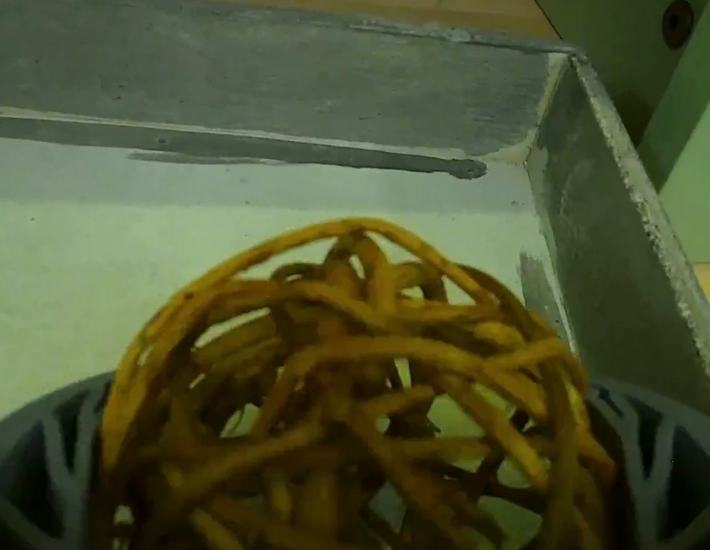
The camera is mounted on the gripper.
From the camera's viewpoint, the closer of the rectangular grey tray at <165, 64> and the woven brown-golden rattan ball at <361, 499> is the woven brown-golden rattan ball.
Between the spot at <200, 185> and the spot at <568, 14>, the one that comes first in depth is the spot at <200, 185>.
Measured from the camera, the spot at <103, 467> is 9cm away.
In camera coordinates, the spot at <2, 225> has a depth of 18cm.
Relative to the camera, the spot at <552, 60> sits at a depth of 20cm.
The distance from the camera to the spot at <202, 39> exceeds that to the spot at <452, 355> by 11cm.
